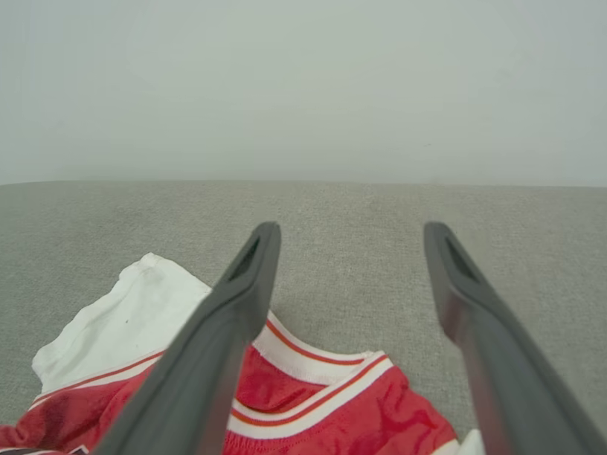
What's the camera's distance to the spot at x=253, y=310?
The z-distance from the camera to the spot at x=253, y=310 is 8.6 cm.

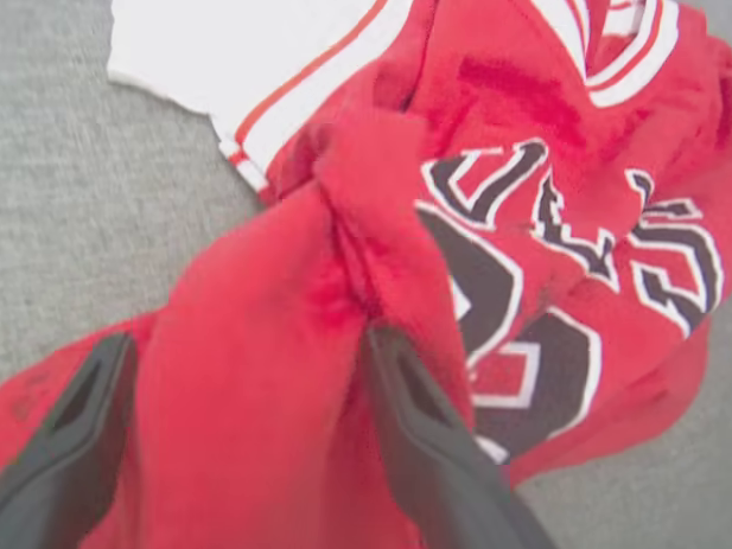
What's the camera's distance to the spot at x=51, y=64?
The z-distance from the camera to the spot at x=51, y=64 is 16.0 cm.

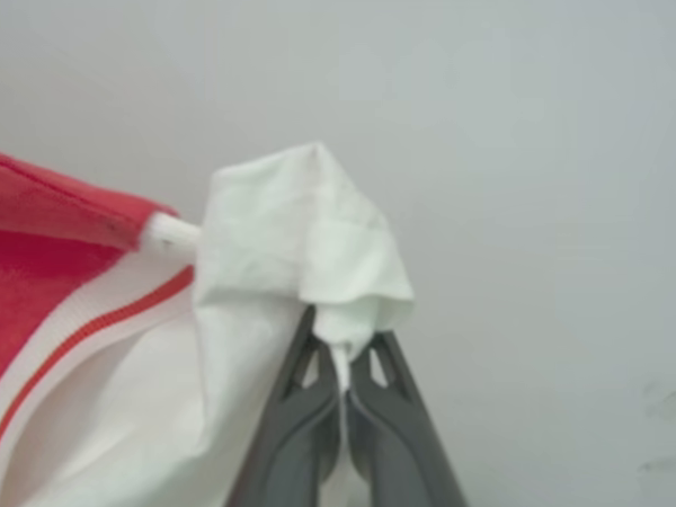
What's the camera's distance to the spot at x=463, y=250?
The z-distance from the camera to the spot at x=463, y=250 is 42.3 cm.

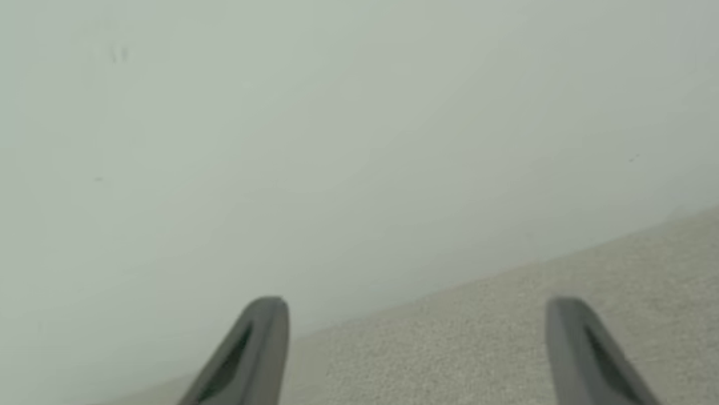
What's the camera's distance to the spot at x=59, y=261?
The z-distance from the camera to the spot at x=59, y=261 is 74.7 cm.

